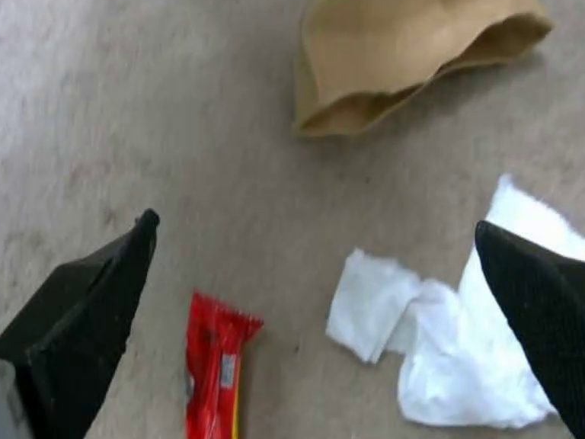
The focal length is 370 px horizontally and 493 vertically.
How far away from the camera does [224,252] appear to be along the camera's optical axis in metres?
0.24

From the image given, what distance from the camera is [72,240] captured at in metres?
0.25

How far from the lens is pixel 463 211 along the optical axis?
9.30 inches

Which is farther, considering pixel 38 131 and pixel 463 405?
pixel 38 131

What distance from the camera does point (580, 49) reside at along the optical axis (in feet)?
0.92

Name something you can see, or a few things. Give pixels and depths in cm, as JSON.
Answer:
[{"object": "cardboard scrap", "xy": [395, 41], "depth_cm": 24.8}, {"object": "white paper", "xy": [448, 353], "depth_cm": 18.5}, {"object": "red wrapper", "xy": [215, 383], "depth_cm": 19.8}]

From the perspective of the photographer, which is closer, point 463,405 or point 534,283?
point 534,283

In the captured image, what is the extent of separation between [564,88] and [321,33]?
17.6 centimetres

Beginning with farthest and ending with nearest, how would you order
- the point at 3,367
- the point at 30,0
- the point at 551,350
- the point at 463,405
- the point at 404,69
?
the point at 30,0 → the point at 404,69 → the point at 463,405 → the point at 551,350 → the point at 3,367

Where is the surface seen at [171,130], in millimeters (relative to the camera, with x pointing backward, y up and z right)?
(-272, 48, -89)

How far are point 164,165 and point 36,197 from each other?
91 millimetres

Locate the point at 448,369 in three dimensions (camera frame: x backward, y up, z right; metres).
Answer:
(-0.182, -0.056, 0.077)

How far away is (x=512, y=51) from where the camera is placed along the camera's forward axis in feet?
0.90

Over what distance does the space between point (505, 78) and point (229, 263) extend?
219 mm

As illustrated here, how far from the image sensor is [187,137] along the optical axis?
269 millimetres

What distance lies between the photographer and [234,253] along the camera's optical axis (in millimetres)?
236

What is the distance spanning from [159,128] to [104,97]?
0.05 m

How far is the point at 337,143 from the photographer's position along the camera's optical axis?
26.0 centimetres
